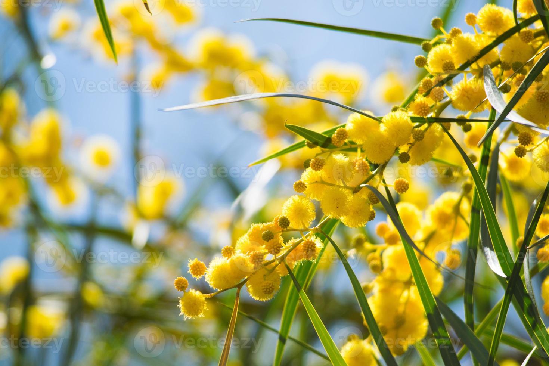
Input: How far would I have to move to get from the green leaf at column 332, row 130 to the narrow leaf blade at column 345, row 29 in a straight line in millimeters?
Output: Approx. 35 millimeters
